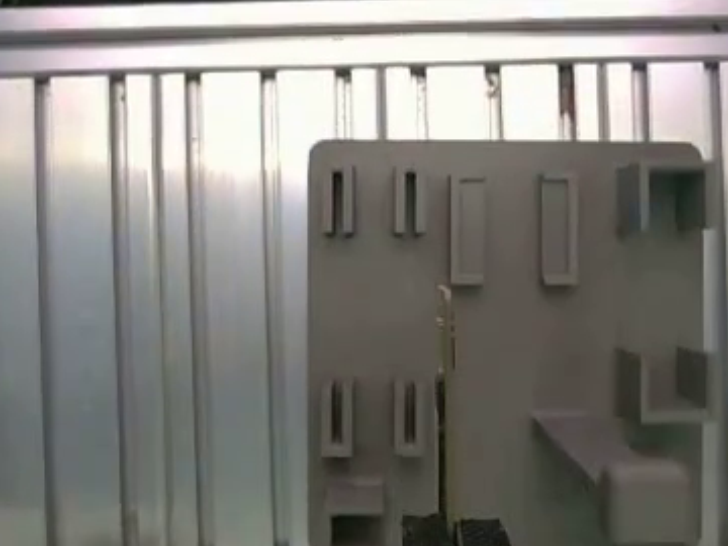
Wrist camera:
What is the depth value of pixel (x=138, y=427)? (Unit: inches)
roughly 16.9 inches
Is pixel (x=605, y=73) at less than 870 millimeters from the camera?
yes
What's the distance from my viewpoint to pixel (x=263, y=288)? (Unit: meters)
roughly 0.427 meters
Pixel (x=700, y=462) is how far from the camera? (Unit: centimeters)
roughly 42.0 centimeters
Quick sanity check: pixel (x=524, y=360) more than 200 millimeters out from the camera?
yes
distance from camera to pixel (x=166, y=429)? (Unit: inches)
roughly 16.9 inches
